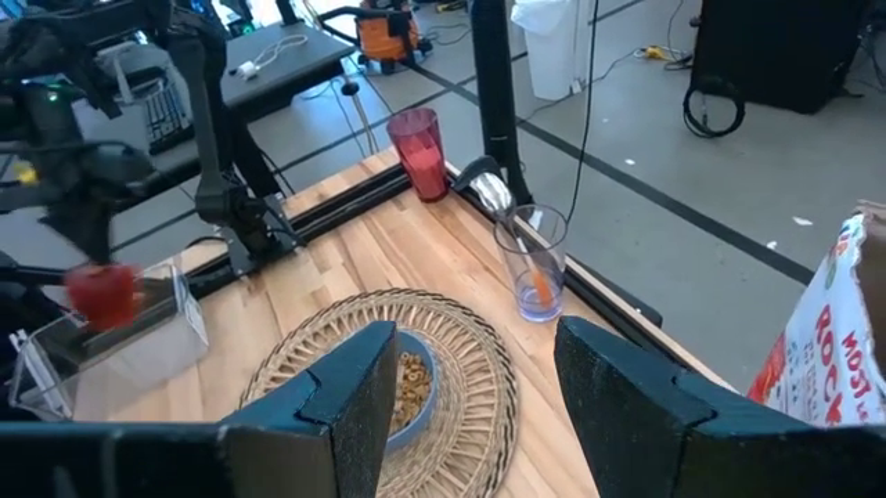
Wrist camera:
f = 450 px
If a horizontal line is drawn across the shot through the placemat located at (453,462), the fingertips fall above it.
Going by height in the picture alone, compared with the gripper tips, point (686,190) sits higher.
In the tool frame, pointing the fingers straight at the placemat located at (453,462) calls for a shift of 0.2 in right and 13.4 in down.
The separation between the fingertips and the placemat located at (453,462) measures 17.7 in.
